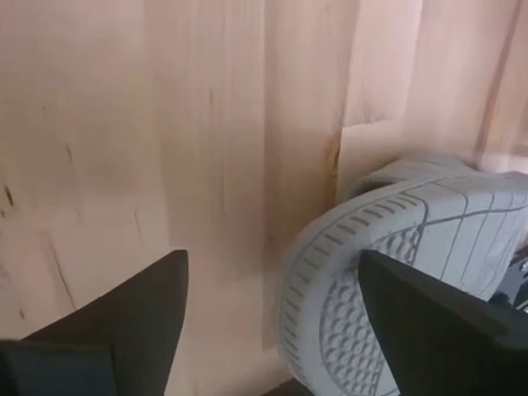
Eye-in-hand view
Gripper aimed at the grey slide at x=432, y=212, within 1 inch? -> Nope.
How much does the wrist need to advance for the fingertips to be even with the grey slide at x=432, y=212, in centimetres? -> 2.9
